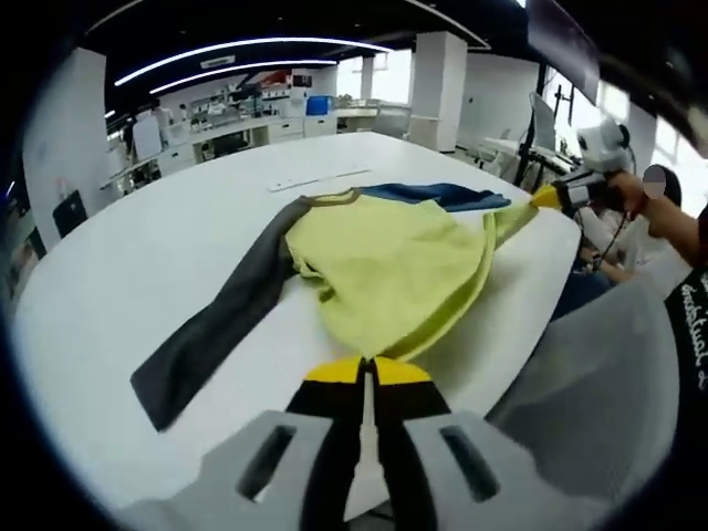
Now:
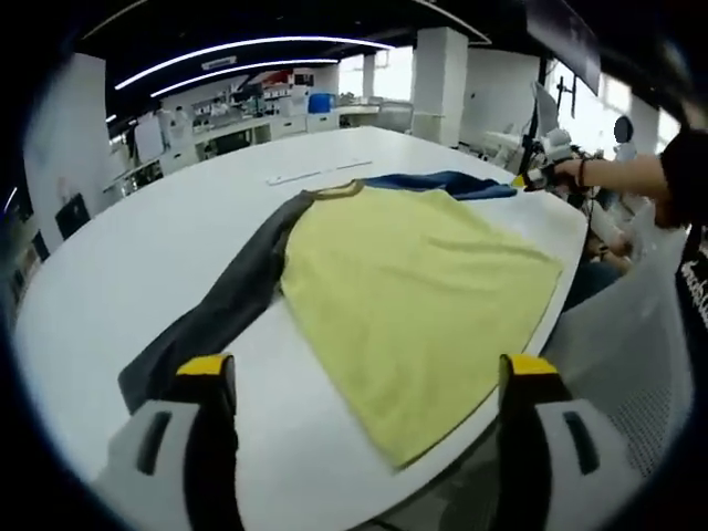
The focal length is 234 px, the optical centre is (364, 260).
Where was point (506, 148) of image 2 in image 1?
[502, 154]
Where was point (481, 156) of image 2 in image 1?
[477, 161]
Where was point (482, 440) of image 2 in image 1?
hidden
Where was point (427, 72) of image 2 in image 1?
[425, 76]
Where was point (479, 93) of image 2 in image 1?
[477, 98]
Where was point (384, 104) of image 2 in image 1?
[382, 107]
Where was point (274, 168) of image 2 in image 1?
[274, 174]
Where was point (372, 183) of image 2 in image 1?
[368, 191]
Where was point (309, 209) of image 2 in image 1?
[306, 215]
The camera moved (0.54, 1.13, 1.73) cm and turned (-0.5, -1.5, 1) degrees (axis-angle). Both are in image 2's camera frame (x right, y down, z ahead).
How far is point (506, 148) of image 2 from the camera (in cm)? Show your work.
Same point in image 1: (502, 154)
Lens distortion: too large to triangulate
Depth by eye ≈ 195.4 cm
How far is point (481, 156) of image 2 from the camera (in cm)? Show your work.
Same point in image 1: (477, 161)
Lens distortion: too large to triangulate
Depth by eye ≈ 281.4 cm
